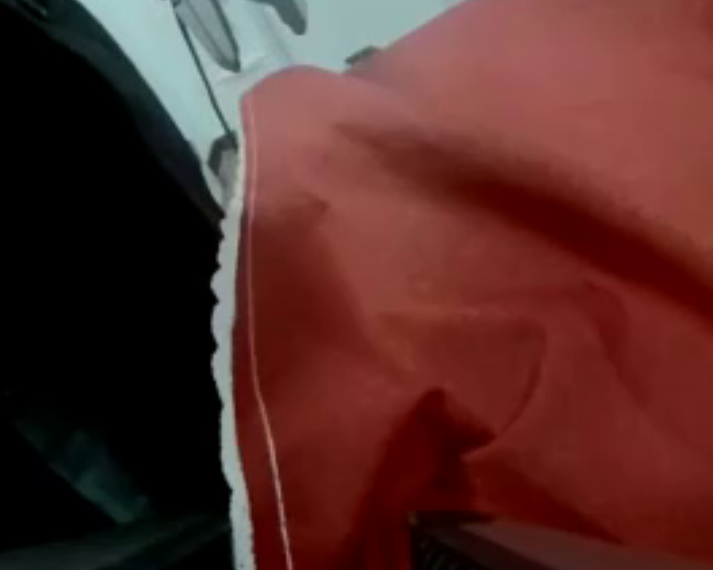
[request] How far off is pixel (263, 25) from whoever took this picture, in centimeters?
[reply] That's 155.3 cm.
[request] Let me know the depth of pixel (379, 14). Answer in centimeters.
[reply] The depth is 171.9 cm.
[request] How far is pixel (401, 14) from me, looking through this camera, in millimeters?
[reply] Around 1724 mm.
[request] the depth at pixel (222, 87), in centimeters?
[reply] Roughly 169.8 cm from the viewpoint.
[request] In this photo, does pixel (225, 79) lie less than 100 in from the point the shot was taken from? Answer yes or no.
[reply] yes
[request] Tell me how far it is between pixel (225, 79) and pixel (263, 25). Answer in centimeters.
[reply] It comes to 29.0 cm.
